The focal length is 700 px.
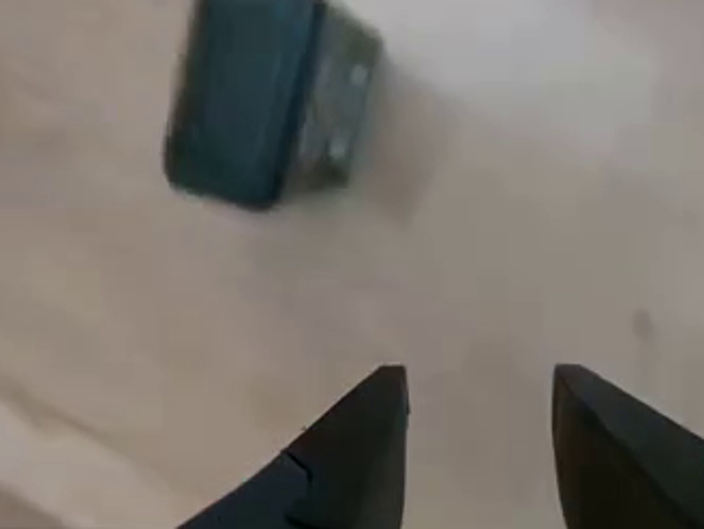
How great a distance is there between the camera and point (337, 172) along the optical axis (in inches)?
9.07

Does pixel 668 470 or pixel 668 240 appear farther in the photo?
pixel 668 240

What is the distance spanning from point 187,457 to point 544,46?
21.1cm

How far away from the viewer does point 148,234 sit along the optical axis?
0.906ft

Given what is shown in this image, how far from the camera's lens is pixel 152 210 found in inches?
10.78

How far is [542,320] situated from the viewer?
24.7 cm

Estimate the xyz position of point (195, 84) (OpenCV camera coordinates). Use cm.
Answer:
(-3.8, -4.4, 17.6)

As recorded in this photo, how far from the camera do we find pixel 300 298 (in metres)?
0.267

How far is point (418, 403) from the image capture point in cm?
26.4

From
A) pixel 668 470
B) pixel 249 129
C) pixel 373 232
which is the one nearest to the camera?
pixel 668 470

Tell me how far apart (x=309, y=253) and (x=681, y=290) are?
13.5cm

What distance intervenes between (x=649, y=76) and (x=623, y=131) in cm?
2.0

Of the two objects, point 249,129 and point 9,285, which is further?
point 9,285

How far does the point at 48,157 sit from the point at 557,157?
0.634 feet

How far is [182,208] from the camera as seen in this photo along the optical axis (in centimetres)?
27.1

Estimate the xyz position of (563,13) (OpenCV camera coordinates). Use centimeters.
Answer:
(7.1, -8.4, 22.7)

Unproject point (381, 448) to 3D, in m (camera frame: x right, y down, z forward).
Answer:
(0.003, 0.020, 0.074)

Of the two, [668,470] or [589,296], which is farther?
[589,296]

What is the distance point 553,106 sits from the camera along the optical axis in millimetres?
233

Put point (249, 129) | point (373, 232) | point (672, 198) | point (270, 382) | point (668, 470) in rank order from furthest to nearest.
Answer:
point (270, 382) → point (373, 232) → point (672, 198) → point (249, 129) → point (668, 470)

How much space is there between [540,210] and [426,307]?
0.054 m

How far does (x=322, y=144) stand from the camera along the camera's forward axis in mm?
199

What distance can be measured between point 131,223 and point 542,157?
0.158 meters
